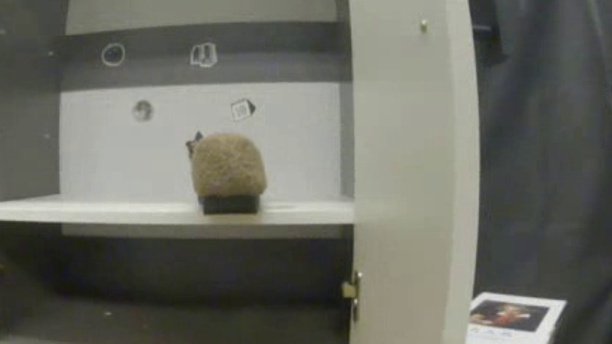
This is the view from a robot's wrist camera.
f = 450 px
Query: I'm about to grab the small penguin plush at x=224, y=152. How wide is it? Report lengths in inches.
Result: 2.7 in
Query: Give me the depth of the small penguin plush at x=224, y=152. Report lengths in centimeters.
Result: 41.8 cm
